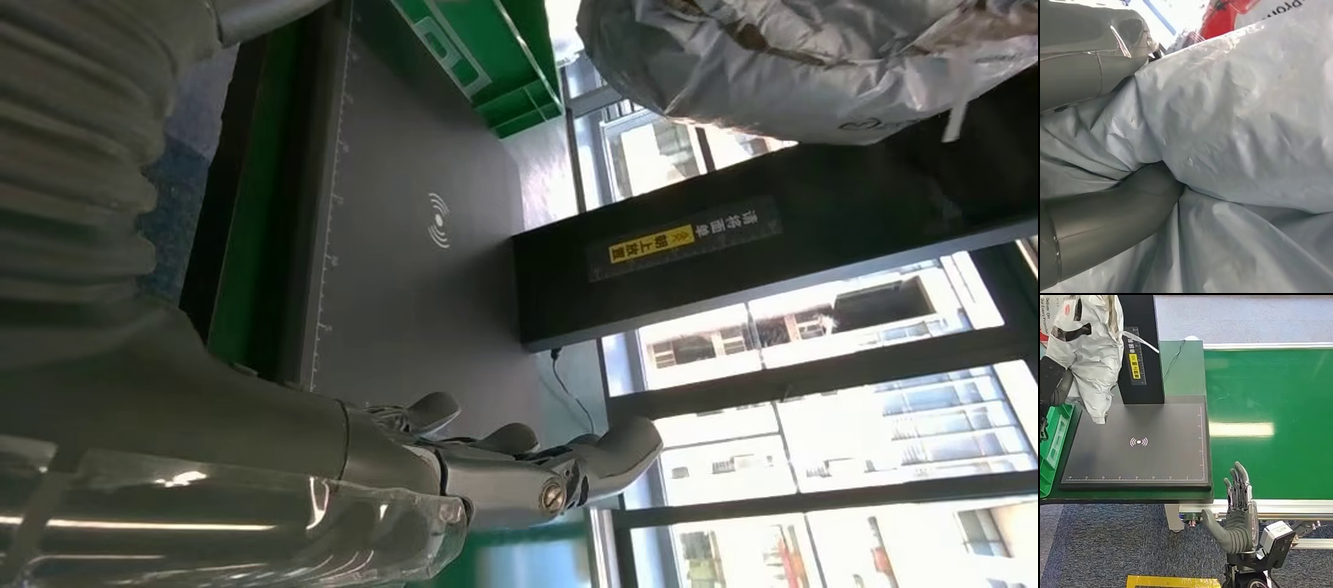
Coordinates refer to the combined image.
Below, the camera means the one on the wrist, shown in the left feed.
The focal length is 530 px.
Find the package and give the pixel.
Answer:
(795,56)

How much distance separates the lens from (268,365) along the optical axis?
296mm
